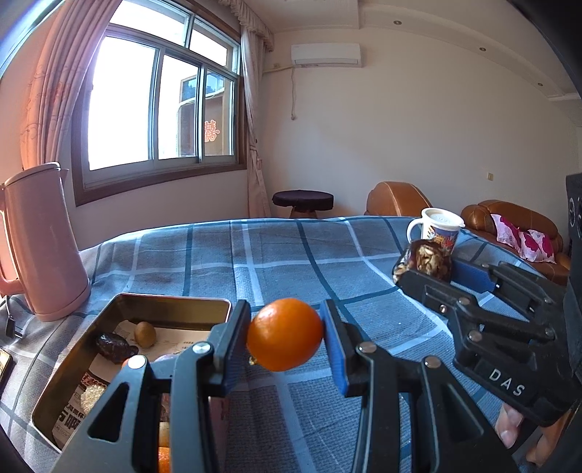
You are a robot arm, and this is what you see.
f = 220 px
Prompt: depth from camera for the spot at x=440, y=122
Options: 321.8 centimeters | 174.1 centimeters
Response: 174.1 centimeters

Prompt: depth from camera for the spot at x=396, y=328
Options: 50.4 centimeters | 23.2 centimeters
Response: 23.2 centimeters

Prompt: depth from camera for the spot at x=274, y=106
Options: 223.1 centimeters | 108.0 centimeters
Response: 223.1 centimeters

